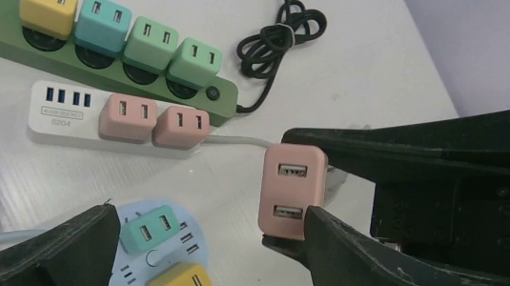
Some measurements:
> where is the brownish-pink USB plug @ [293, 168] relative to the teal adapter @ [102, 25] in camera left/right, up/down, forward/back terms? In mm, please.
Right 128 mm, down 118 mm, back 148 mm
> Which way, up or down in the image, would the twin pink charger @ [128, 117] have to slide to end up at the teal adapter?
Up
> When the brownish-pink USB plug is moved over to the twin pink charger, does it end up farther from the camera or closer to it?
Farther
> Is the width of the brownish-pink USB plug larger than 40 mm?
No
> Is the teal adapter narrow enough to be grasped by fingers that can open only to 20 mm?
No
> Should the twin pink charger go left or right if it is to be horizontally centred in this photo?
Right
